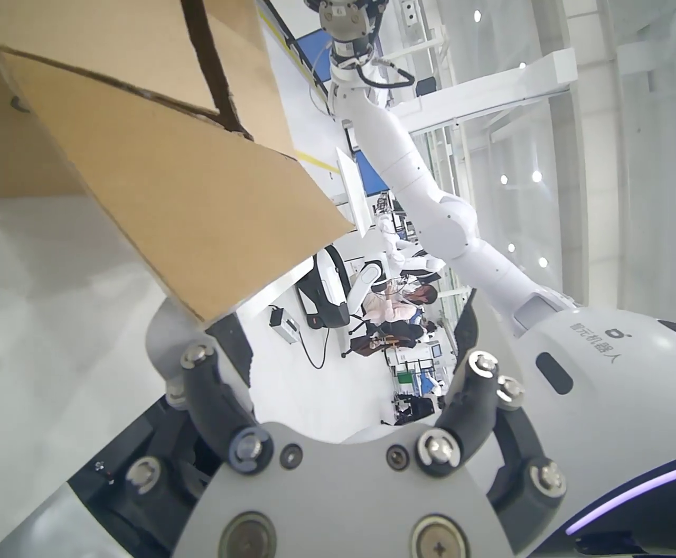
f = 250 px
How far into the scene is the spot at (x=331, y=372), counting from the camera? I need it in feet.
about 8.2ft

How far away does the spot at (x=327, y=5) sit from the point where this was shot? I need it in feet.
about 1.0ft

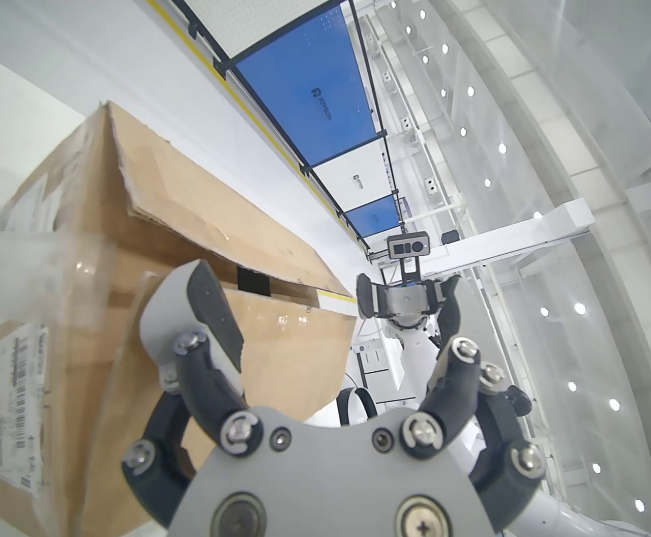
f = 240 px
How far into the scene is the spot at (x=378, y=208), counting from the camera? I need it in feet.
about 15.0ft

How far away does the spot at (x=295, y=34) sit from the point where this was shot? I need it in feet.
about 5.9ft

